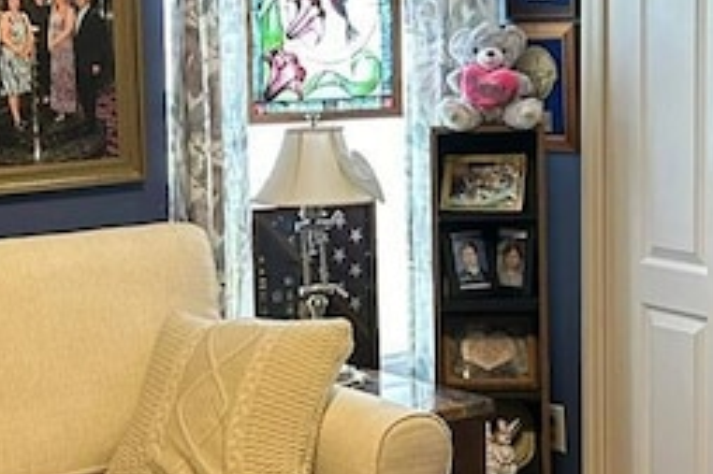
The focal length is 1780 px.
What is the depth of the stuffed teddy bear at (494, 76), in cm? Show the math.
Endpoints: (498, 22), (497, 129)
True size ≈ 28.0 cm
Size in pixels = sqrt((498 - 497)^2 + (129 - 22)^2) = 107 px
Distance = focal length * true size / size in pixels = 1780 * 28.0 / 107 = 465.8 cm
